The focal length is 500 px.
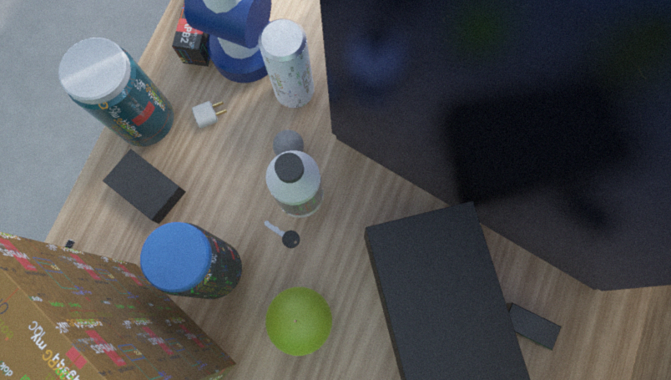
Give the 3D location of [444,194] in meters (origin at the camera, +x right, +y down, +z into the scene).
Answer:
(0.131, 0.005, 0.604)

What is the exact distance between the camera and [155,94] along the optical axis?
601 mm

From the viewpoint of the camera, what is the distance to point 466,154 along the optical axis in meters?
0.465

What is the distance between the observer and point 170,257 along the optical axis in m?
0.475

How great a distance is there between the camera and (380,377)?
584 millimetres

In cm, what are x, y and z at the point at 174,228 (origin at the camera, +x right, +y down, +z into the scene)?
(-15.5, 3.7, 48.2)

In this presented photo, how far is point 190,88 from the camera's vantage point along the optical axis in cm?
68.0

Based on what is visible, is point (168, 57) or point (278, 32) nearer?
point (278, 32)

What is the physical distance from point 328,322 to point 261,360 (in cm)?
10.5

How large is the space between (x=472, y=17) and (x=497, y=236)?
1.257ft

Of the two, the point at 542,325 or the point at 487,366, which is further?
the point at 542,325

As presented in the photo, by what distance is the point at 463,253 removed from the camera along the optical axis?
1.791 ft

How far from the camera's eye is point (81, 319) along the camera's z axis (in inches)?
14.11

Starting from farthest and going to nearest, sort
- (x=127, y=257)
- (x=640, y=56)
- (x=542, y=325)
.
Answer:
1. (x=127, y=257)
2. (x=542, y=325)
3. (x=640, y=56)

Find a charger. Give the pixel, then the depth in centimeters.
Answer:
[206,114], 65.1 centimeters

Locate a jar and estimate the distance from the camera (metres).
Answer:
(189, 261), 0.474 metres

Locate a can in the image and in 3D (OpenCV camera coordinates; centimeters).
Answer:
(287, 62), at (-5.2, -13.9, 54.4)

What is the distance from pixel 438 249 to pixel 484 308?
0.254 ft

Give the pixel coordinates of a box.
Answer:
(143, 186)

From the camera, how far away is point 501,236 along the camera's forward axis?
620 mm

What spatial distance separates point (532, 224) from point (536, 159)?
0.488 ft
